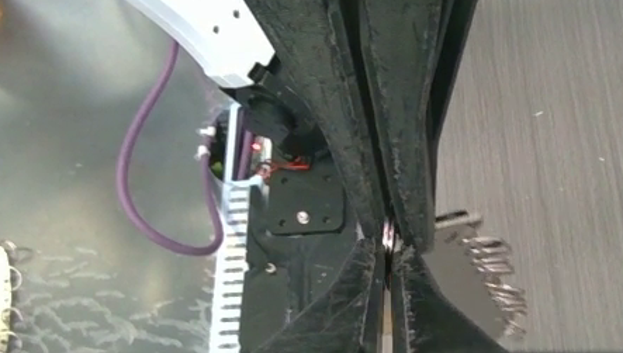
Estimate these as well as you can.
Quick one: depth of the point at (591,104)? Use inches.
20.4 in
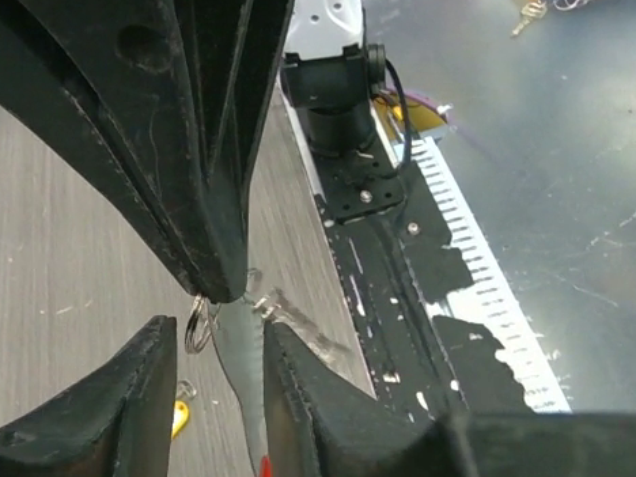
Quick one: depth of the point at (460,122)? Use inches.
24.3 in
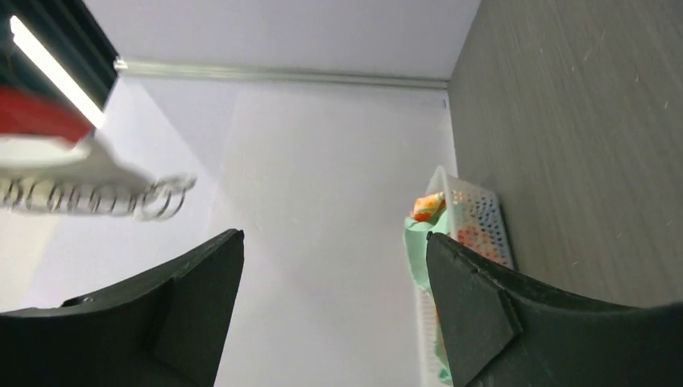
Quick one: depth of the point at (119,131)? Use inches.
35.3 in
